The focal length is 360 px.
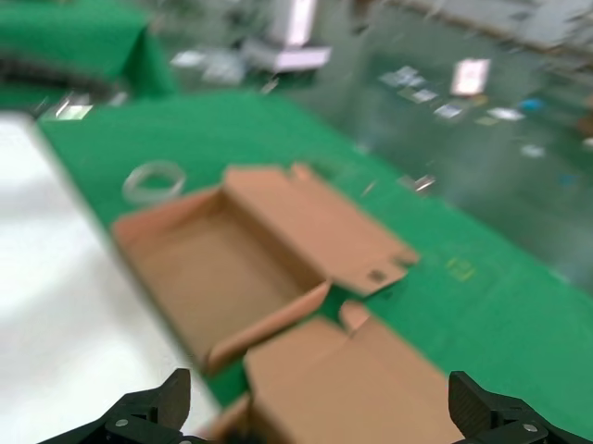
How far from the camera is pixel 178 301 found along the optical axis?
457 mm

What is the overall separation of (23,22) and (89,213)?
0.93 meters

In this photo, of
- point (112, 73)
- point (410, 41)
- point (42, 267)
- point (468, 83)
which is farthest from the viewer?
point (410, 41)

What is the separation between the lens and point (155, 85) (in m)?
1.45

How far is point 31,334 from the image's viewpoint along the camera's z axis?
0.39 m

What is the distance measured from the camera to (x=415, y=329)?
19.58 inches

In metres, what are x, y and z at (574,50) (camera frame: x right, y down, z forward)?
(3.670, -2.316, 4.768)

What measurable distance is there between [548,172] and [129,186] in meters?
3.21

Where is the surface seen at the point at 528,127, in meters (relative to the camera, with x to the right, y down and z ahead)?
(2.216, -0.939, 3.461)

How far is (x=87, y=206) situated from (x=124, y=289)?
0.18 m

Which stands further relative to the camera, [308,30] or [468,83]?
[468,83]

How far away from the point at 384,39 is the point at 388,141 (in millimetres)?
2965

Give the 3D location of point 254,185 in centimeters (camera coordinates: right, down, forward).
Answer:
(-7.5, -6.6, 61.7)

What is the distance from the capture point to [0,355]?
1.197ft

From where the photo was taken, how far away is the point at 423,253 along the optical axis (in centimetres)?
62.2

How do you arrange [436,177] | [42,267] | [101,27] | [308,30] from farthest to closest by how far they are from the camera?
[308,30] > [436,177] > [101,27] > [42,267]

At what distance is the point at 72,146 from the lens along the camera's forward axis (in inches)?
26.22

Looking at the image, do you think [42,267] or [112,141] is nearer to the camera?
[42,267]

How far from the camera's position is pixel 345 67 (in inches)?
153.07

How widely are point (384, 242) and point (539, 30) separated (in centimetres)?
611.5

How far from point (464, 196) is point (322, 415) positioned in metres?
2.31

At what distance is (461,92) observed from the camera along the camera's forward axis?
369.2 cm

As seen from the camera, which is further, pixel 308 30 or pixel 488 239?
pixel 308 30
